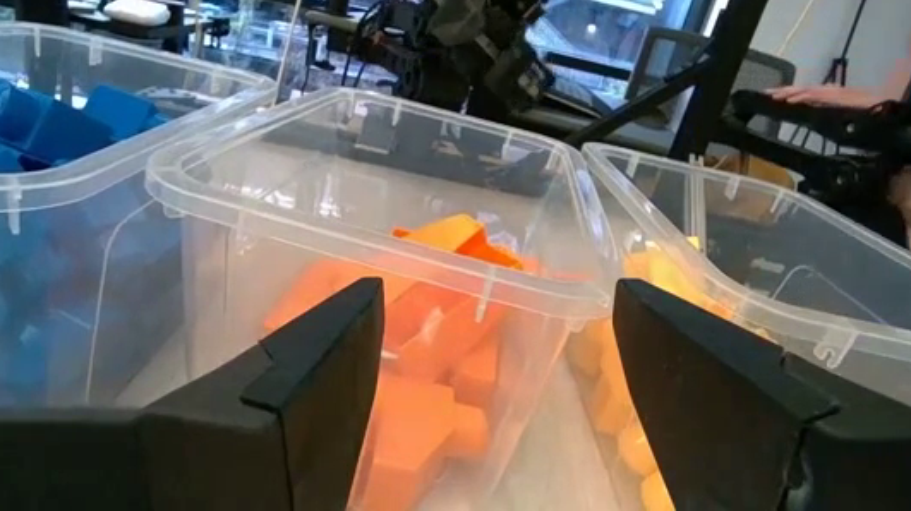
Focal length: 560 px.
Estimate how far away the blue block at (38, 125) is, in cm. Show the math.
Physical span ~ 3.2 cm
Edges: (25, 155), (50, 99)
Span in pixels = sqrt((50 - 25)**2 + (155 - 99)**2) = 61 px
Distance from the camera = focal length * physical span / span in pixels = 560 * 3.2 / 61 = 29.4 cm
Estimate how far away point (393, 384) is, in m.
0.23
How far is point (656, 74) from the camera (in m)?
1.63
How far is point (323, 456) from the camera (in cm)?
7.3
